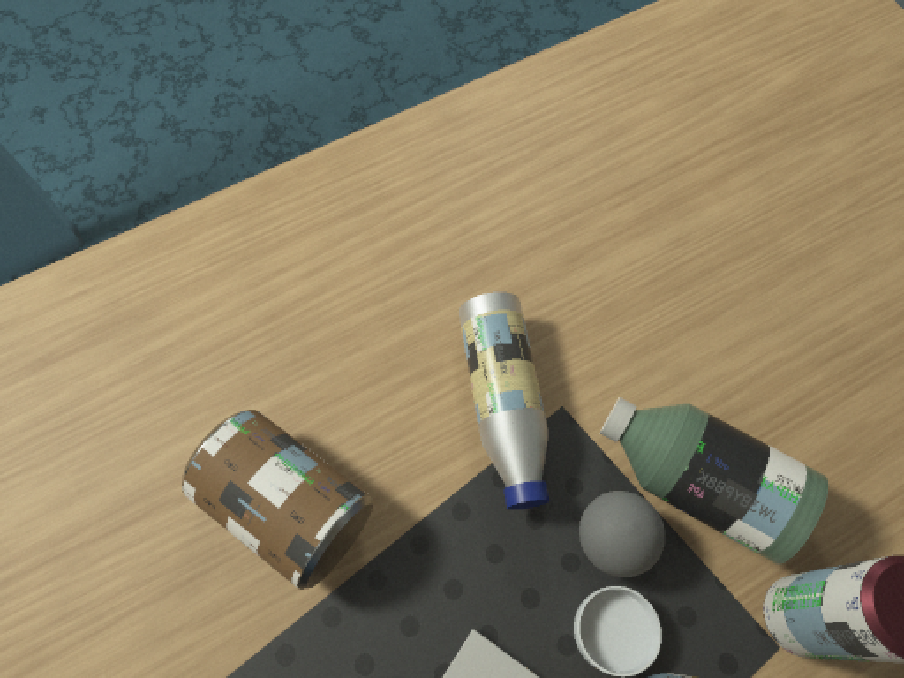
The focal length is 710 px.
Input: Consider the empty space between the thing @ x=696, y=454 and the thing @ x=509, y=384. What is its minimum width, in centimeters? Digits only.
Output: 3.6
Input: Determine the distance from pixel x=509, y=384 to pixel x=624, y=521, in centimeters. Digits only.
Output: 12.0
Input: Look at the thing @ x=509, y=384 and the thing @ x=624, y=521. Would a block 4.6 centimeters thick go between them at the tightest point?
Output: no
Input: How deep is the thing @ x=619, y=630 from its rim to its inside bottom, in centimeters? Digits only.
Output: 1.5
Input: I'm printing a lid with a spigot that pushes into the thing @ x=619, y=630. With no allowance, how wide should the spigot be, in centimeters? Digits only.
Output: 5.2
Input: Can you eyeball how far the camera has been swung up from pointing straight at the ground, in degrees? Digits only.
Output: 23
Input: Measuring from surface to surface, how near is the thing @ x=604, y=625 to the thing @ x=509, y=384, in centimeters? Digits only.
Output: 6.6
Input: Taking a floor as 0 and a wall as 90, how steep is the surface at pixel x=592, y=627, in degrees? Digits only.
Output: 0
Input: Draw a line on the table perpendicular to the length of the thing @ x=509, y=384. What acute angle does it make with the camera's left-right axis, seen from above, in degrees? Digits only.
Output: 9
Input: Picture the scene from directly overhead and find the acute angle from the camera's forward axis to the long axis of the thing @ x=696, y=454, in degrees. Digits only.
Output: 59
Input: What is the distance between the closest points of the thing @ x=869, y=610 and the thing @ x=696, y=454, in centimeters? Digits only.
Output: 1.2
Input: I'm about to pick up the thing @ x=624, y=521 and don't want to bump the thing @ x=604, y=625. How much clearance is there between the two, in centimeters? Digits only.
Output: 0.6
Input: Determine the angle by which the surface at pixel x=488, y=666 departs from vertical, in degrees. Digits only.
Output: 90
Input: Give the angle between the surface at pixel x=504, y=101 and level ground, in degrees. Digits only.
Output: 0
